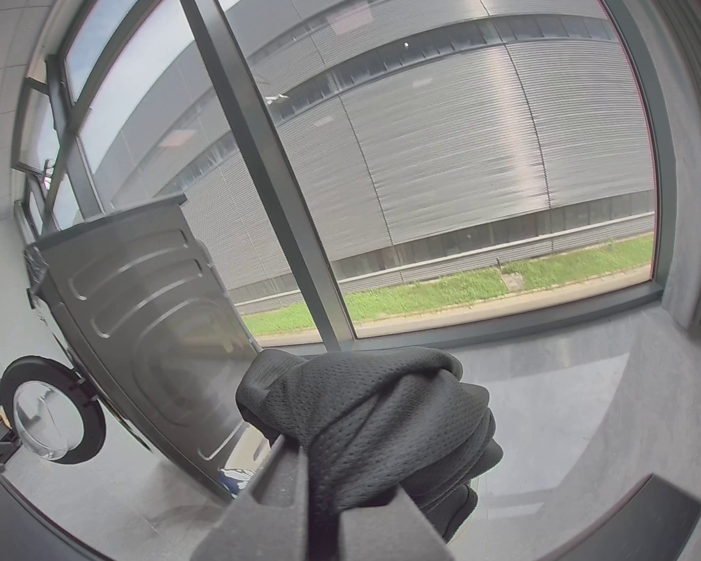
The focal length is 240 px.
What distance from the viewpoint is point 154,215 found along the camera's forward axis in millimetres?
422

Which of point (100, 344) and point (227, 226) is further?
point (227, 226)

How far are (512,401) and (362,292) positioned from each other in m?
0.65

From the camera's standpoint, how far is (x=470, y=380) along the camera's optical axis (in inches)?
28.47

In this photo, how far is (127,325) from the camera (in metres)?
0.33

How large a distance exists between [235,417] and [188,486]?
0.44 metres

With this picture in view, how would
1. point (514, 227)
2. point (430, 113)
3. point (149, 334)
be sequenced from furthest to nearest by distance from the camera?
point (514, 227)
point (430, 113)
point (149, 334)

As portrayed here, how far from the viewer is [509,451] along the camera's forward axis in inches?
18.31

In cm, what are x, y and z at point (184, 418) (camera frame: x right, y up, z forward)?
(-35.6, -30.6, 39.6)

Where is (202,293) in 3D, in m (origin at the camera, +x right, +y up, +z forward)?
(-0.365, -0.030, 0.521)

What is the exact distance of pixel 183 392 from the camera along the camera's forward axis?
413mm

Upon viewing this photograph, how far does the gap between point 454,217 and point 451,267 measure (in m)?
0.18

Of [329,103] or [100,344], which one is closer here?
[100,344]

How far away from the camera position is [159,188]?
0.94 meters

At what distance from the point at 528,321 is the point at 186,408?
1113mm

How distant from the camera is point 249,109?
0.63 m

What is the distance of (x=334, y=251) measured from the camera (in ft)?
3.00
